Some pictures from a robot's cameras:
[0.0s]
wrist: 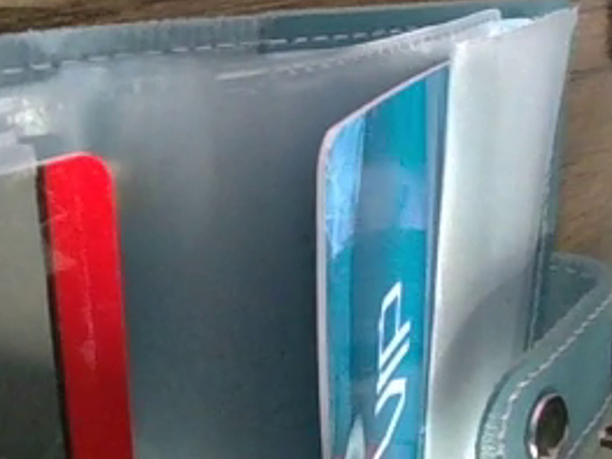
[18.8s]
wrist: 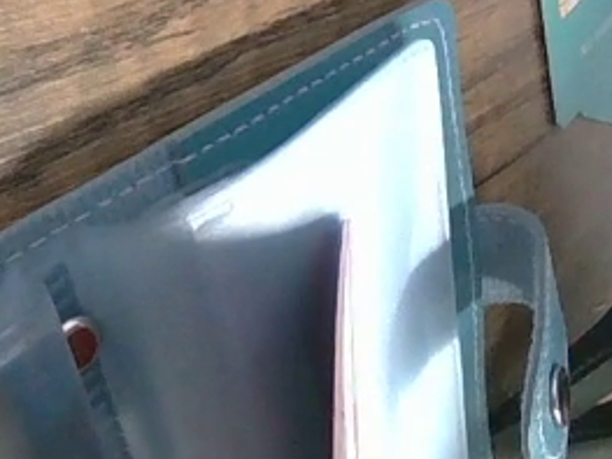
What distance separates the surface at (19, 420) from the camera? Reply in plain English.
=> About 9.2 cm from the camera.
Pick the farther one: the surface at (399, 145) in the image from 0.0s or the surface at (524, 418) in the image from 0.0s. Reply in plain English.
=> The surface at (524, 418) in the image from 0.0s, I'd say.
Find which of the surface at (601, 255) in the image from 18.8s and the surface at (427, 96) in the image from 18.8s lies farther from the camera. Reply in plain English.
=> The surface at (601, 255) in the image from 18.8s is the farther one.
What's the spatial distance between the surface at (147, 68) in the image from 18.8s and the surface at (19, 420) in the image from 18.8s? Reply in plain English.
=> Somewhere around 4.2 cm.
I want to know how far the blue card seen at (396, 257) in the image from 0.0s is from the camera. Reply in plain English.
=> Around 9.5 cm.
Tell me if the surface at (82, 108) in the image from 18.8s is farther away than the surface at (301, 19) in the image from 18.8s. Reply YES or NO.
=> NO
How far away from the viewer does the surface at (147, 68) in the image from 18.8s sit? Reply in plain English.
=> 10.6 cm, roughly.
